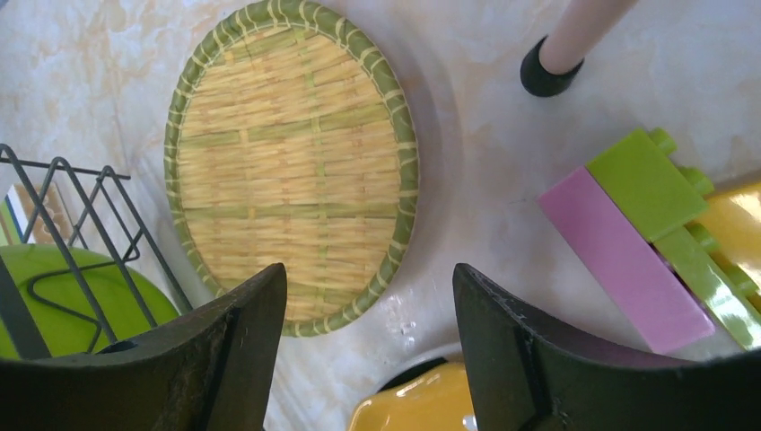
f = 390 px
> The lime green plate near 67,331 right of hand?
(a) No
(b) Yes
a
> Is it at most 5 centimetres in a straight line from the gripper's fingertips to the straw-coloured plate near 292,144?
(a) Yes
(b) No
b
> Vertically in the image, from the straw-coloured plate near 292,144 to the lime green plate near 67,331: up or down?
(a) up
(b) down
b
